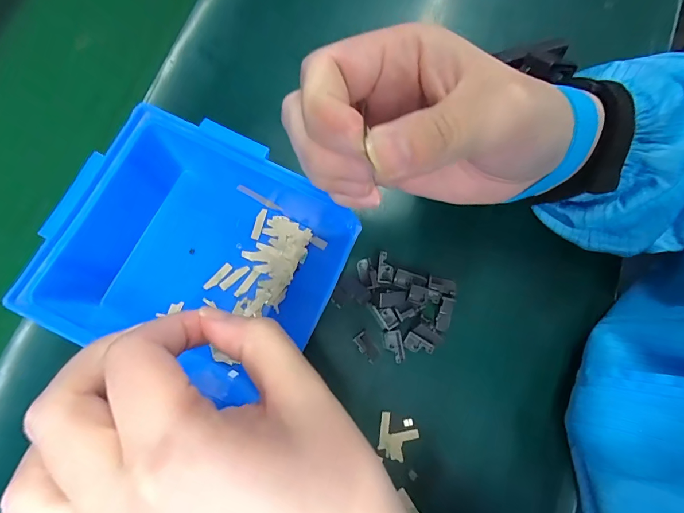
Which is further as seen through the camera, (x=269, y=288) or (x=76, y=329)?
(x=269, y=288)

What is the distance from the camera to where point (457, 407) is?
25.2 cm

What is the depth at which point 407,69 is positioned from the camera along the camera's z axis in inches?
5.37

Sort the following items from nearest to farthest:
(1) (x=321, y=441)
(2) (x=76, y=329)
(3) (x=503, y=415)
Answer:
1. (1) (x=321, y=441)
2. (2) (x=76, y=329)
3. (3) (x=503, y=415)

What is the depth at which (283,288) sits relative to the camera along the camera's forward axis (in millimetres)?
242

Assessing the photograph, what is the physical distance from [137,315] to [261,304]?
7.7cm

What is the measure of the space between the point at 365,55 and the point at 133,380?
0.129 metres

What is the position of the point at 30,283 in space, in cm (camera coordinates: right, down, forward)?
(-15.0, 1.3, 17.9)

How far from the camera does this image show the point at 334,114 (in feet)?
0.385

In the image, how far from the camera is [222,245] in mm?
249

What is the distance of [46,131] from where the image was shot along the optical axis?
518 mm

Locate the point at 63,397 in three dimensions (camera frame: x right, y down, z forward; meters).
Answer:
(-0.086, 0.044, 0.115)

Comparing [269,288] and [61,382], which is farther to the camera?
[269,288]

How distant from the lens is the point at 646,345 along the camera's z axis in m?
0.209

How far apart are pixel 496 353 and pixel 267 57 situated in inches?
11.34

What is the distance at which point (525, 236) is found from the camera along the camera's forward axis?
26.1 centimetres

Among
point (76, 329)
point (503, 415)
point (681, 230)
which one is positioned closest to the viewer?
point (76, 329)

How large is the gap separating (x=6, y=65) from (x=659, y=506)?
74.1 cm

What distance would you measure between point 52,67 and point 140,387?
23.21 inches

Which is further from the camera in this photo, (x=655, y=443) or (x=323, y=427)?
(x=655, y=443)

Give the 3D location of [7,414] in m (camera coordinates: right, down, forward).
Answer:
(-0.202, 0.095, 0.226)

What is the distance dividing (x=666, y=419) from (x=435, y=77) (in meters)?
0.199

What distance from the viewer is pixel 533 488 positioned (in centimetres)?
23.9
